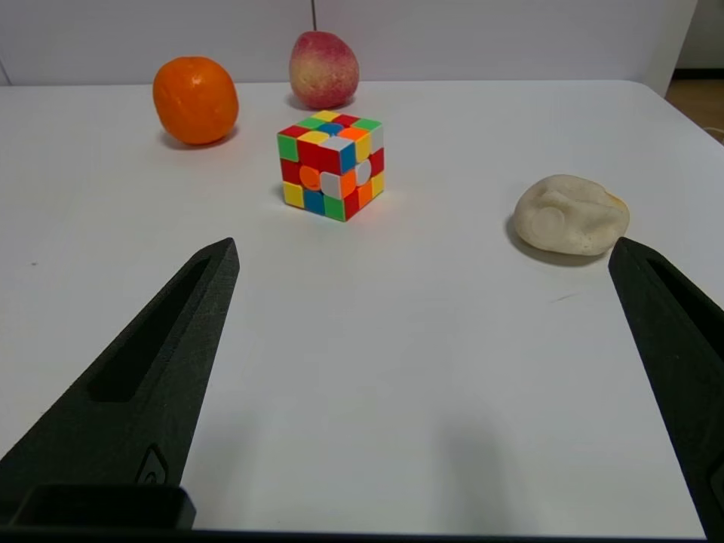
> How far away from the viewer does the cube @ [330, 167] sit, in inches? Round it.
13 inches
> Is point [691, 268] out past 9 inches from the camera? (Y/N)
Y
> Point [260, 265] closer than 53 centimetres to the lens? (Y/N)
Y
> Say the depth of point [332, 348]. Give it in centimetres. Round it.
26 centimetres
